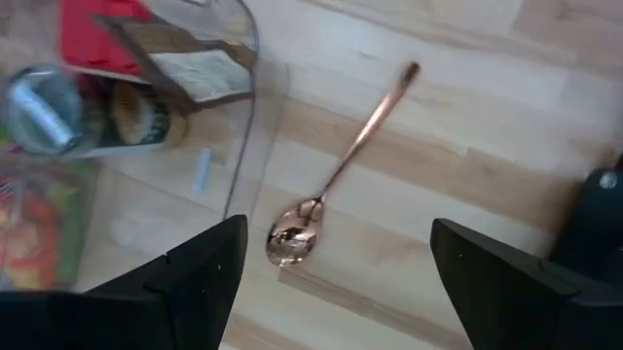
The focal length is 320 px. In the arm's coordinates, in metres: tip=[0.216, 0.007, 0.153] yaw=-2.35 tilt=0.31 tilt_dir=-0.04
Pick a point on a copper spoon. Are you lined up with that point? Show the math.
Copper spoon: pixel (295, 232)
Going straight down, the gripper lands at: (365, 174)
Error right in the picture ≈ -0.060 m
Error up in the picture ≈ -0.055 m
Picture right, in the arm's axes = (cos(yaw), sin(yaw)) = (cos(-2.35), sin(-2.35)) = (-0.703, -0.711)
Picture up, in the arm's axes = (-sin(yaw), cos(yaw)) = (0.711, -0.703)
Move = error right * picture right + error up * picture up = -0.060 * (-0.703, -0.711) + (-0.055) * (0.711, -0.703) = (0.003, 0.081) m
Goal = tip + move = (0.216, 0.007) + (0.003, 0.081) = (0.219, 0.088) m
Length of the move = sqrt(0.003^2 + 0.081^2) = 0.081 m
Lined up (within 0.02 m)? 0.081 >= 0.02, so no
